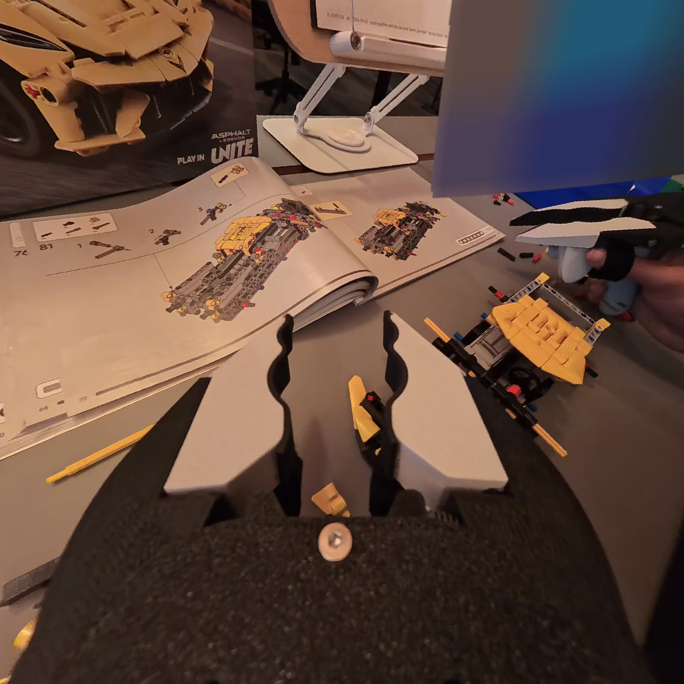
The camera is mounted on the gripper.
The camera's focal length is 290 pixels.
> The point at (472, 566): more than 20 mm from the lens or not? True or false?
True
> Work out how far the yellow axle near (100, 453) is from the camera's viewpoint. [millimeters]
154 mm
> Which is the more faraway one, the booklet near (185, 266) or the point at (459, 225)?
The point at (459, 225)
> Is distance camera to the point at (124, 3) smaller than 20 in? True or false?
True
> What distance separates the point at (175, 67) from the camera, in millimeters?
249 mm
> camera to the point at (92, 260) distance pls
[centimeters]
22.6 cm
